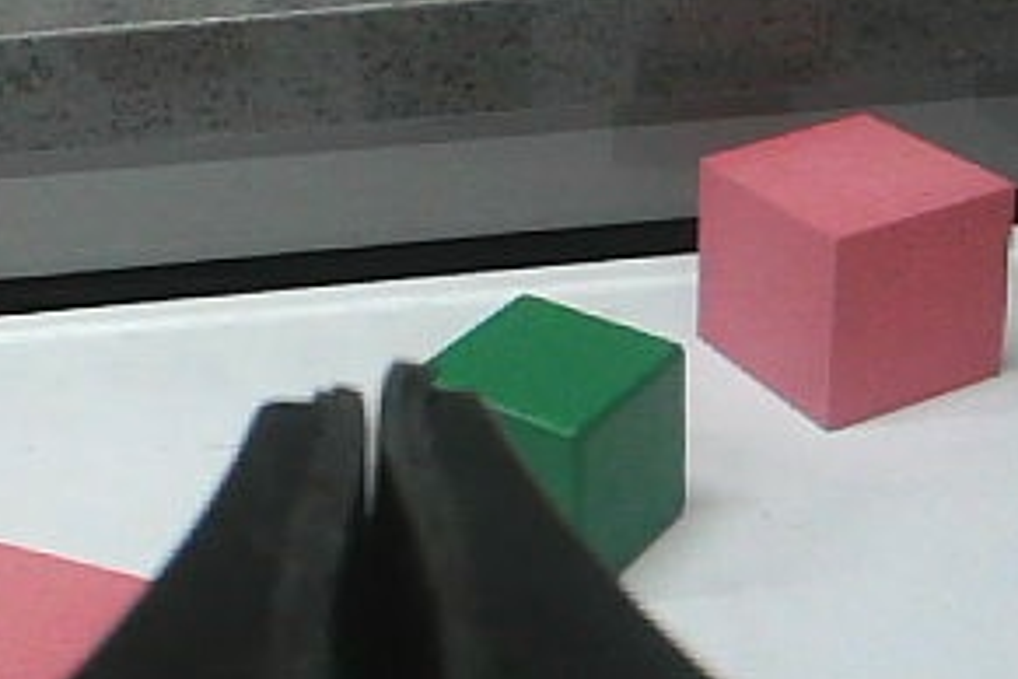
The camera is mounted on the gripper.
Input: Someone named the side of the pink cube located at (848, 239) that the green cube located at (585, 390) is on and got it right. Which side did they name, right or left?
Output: left
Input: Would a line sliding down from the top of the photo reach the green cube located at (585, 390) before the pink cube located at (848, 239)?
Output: no
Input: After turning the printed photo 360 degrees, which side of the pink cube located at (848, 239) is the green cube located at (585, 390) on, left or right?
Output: left
